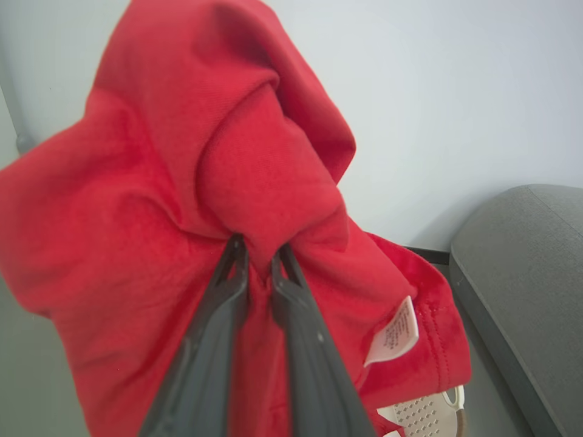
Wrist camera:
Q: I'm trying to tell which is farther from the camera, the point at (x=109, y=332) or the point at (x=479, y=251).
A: point at (x=479, y=251)
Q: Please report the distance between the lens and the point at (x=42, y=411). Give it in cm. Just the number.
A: 36.8
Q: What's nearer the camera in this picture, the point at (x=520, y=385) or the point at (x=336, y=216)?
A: point at (x=336, y=216)
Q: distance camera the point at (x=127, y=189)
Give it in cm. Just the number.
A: 9.3
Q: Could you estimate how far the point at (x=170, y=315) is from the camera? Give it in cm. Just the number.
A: 9.7
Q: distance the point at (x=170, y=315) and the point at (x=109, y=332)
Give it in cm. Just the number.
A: 2.2
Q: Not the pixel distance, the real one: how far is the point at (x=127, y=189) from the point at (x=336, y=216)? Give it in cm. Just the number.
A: 7.5
